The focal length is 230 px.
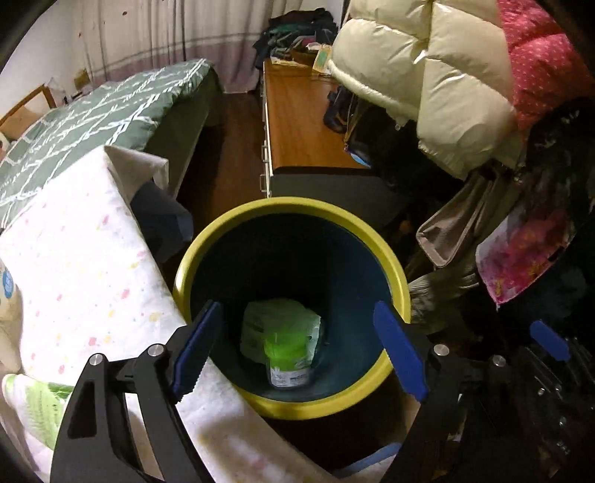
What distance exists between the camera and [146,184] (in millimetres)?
312

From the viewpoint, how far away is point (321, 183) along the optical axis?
21.76 inches

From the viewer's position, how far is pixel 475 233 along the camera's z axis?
240 millimetres

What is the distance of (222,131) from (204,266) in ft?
6.15

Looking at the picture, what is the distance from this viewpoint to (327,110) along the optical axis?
0.71 metres

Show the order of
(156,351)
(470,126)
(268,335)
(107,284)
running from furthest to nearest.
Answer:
(268,335) > (470,126) > (107,284) > (156,351)

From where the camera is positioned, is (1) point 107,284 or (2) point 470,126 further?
(2) point 470,126

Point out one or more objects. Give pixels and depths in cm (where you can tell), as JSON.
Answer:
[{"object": "yellow-rimmed dark bin", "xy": [290, 211], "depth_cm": 27.0}, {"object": "green toothpick jar", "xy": [286, 356]}, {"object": "wooden desk", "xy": [305, 123], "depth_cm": 65.3}, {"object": "pale green wrapper", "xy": [275, 319], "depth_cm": 38.6}, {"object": "green-white packet", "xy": [37, 401]}, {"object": "white dotted cloth", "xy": [86, 271]}]

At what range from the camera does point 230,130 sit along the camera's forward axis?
68.81 inches

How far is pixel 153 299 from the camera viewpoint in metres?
0.14

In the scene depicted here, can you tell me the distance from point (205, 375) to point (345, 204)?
57.6 centimetres

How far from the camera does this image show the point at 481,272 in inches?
8.86

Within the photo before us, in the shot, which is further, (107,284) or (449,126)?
(449,126)

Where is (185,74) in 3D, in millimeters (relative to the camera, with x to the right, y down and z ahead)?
(-686, -1065, 1007)

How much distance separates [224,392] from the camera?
11.3cm

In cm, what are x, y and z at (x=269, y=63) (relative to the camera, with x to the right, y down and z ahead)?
(-18.6, -129.2, 124.1)

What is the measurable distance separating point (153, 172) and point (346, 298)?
1.197 ft

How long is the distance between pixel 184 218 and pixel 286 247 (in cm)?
26.9
